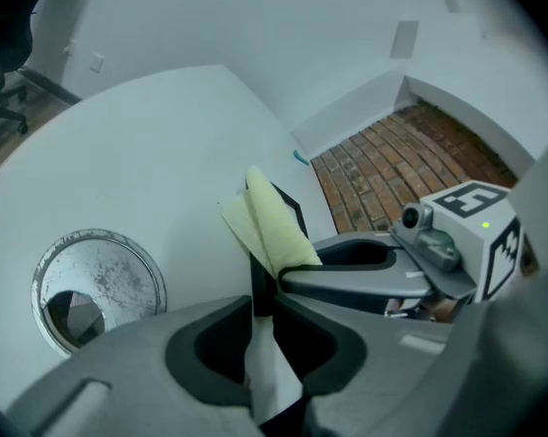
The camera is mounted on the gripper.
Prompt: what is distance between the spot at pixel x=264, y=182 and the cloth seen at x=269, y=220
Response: approximately 3 centimetres

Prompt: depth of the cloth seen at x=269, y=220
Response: approximately 10 centimetres

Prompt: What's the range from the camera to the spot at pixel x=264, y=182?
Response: approximately 10 centimetres

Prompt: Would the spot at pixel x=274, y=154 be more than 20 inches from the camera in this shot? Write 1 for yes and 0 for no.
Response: 0

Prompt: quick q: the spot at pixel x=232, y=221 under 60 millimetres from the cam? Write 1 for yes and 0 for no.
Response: 0

